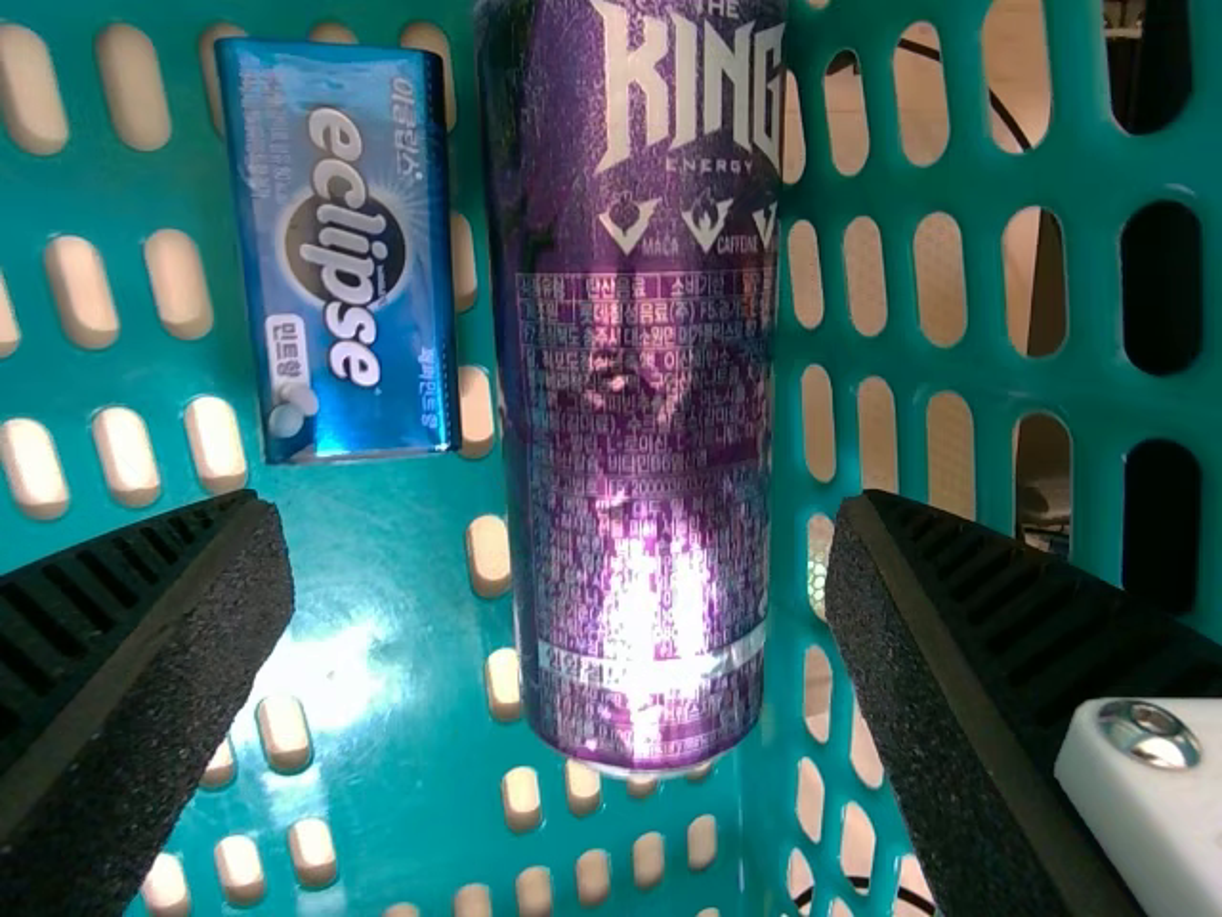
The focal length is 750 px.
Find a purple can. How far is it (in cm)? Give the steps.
Position in the image: (642, 384)
Opposite edges: (503, 388), (770, 388)
Apparent size = 770 - 503 = 267 px
Actual size ≈ 5.1 cm
Distance from the camera = focal length * actual size / apparent size = 750 * 5.1 / 267 = 14.3 cm
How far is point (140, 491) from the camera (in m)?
0.16
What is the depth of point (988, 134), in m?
0.12
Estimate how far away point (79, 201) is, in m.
0.15
